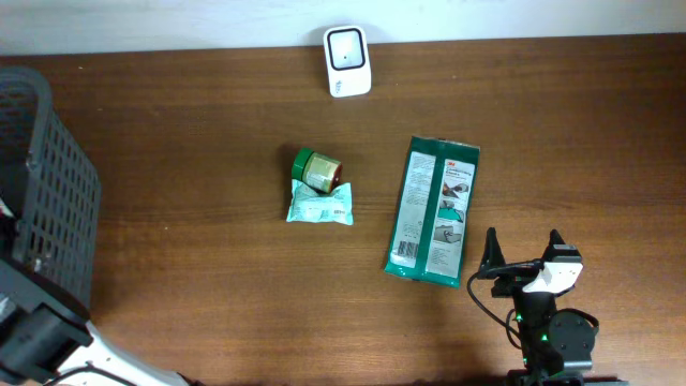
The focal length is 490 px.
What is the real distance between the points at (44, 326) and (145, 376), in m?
0.155
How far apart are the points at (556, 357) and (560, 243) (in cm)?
20.2
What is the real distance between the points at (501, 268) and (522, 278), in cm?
3.2
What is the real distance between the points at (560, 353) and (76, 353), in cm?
55.7
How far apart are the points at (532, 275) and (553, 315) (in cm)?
9.8
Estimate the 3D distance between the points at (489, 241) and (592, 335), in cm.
20.6
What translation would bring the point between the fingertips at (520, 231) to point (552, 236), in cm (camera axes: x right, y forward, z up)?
4.8, -0.5, -0.8
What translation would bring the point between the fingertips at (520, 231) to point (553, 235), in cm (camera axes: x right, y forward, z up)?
4.9, -0.9, -0.6
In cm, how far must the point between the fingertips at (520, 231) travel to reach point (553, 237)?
5.0
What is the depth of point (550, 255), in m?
0.773
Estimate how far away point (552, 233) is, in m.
0.767
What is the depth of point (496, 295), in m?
0.742
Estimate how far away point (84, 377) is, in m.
0.545
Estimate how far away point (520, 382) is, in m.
0.665
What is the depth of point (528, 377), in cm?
65.1
